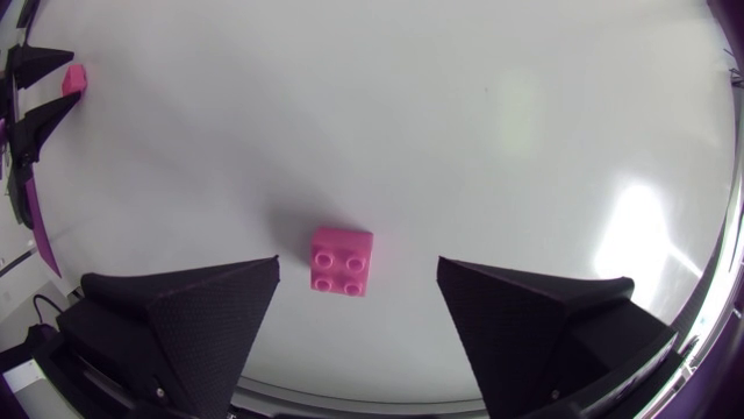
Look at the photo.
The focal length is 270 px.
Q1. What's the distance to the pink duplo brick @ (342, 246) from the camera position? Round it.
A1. Looks like 13 centimeters.

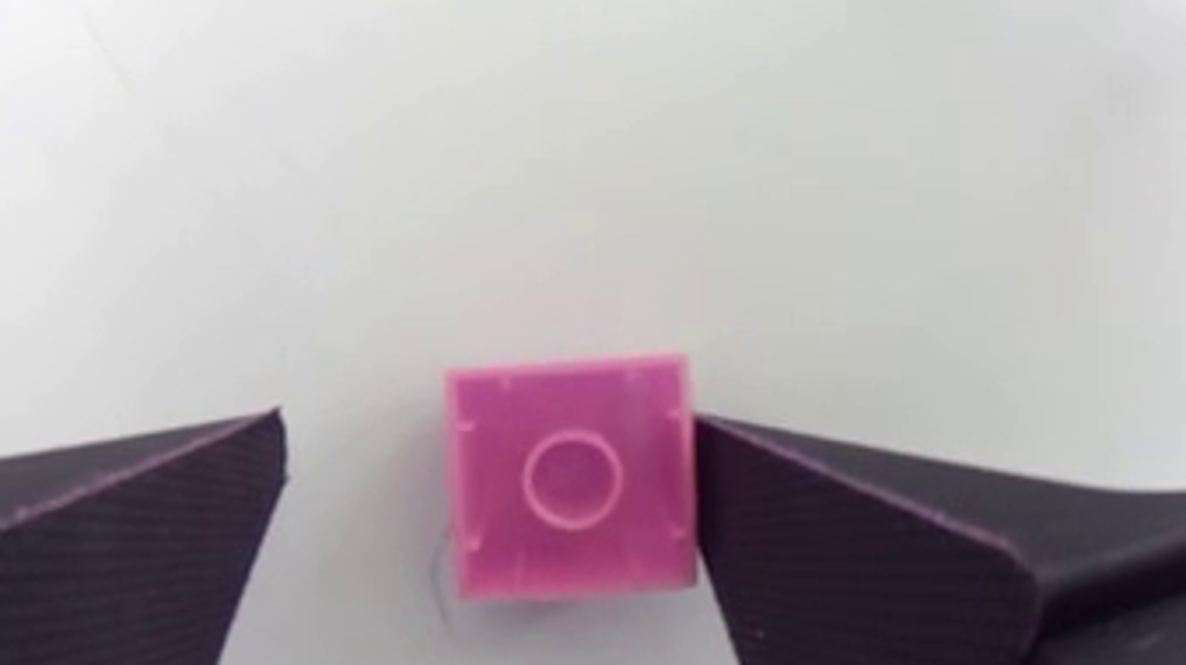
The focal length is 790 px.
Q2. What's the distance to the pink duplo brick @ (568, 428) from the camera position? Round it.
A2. Looks like 10 centimeters.

